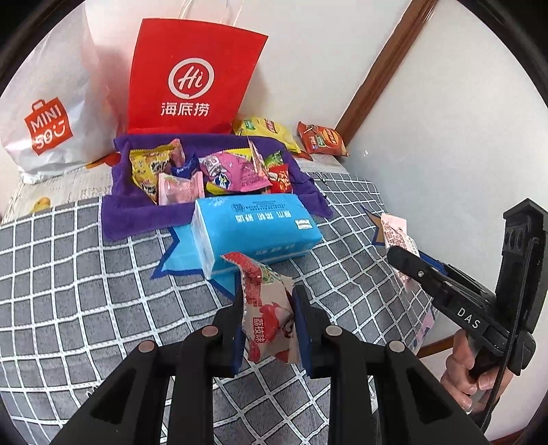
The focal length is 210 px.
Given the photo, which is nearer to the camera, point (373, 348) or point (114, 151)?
point (373, 348)

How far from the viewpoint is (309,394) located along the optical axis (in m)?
0.195

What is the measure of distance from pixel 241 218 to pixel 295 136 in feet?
1.688

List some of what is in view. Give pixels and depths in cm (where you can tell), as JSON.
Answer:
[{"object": "red lychee snack packet", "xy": [265, 308], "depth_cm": 10.4}, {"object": "red paper bag", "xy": [192, 79], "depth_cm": 27.7}, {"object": "blue tissue pack", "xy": [253, 229], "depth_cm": 24.2}, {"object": "checked grey blanket", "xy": [86, 274]}, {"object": "purple cloth", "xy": [137, 219], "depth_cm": 22.3}, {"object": "white plastic bag", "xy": [45, 130]}]

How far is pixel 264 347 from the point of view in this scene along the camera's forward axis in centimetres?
9.9

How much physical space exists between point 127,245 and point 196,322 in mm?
132

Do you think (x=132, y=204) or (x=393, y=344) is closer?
(x=393, y=344)

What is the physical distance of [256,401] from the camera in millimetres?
173

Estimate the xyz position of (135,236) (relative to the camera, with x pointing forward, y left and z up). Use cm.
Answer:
(23.5, 17.7, 0.2)

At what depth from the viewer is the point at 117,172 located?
24.3 cm

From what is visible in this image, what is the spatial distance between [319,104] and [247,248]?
59.4cm

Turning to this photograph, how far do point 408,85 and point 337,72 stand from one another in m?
0.248

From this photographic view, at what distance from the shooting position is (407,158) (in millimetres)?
532

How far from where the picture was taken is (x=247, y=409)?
164mm

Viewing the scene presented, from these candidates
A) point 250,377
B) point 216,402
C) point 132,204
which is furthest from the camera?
point 132,204

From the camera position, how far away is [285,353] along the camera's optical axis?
4.15 inches

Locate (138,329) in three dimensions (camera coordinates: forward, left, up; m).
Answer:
(0.175, 0.139, -0.096)

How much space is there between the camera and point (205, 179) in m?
0.316
